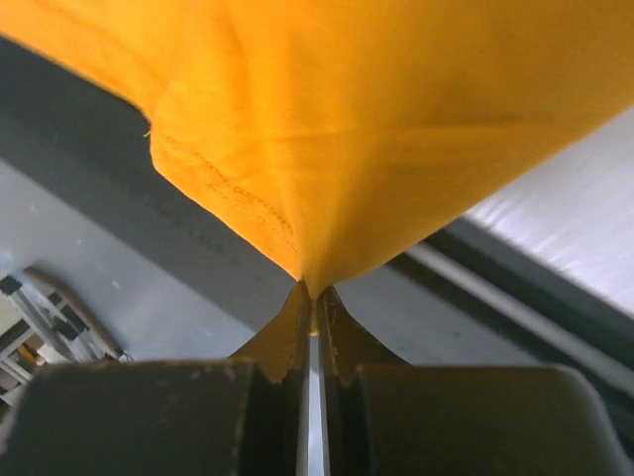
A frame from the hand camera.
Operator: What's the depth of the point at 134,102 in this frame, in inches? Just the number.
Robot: 6.3
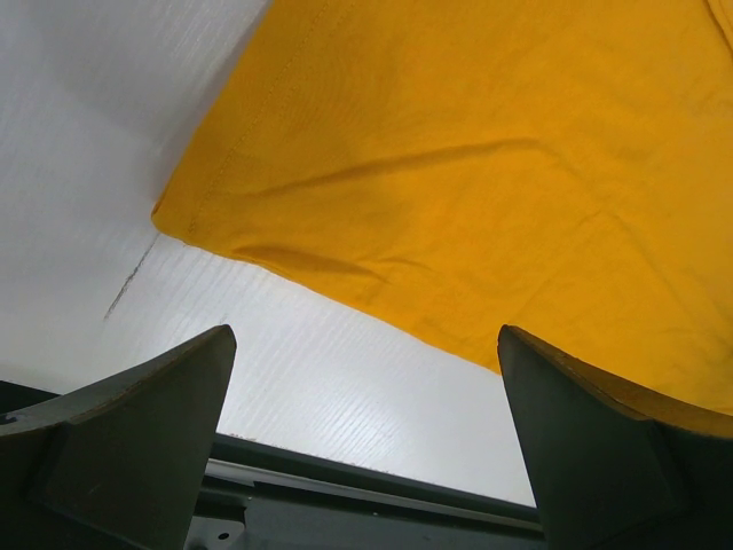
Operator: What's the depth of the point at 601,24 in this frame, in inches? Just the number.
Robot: 7.3
